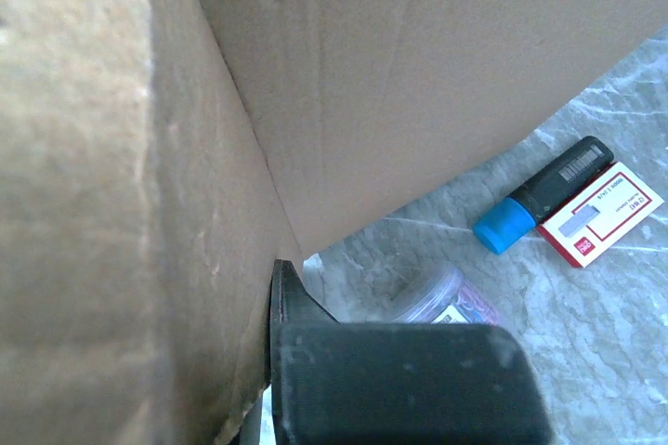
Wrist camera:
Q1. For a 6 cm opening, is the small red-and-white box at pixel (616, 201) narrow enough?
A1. yes

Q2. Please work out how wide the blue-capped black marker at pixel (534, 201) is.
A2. 2.7 cm

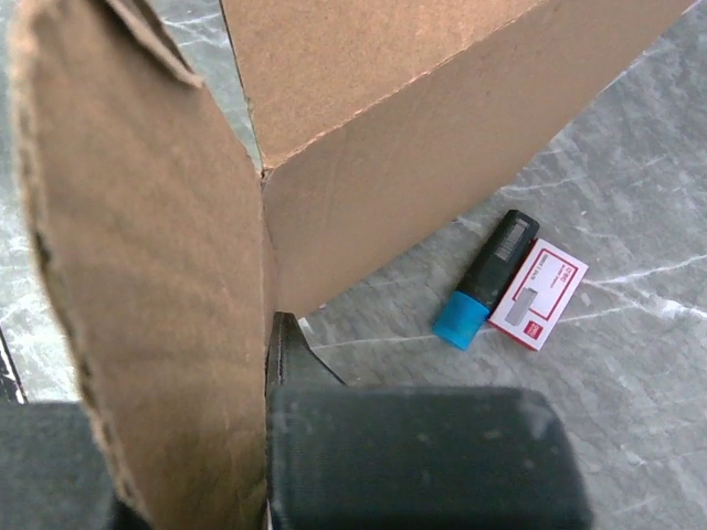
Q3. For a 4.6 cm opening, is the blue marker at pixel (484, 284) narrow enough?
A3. yes

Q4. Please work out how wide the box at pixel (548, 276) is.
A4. 3.7 cm

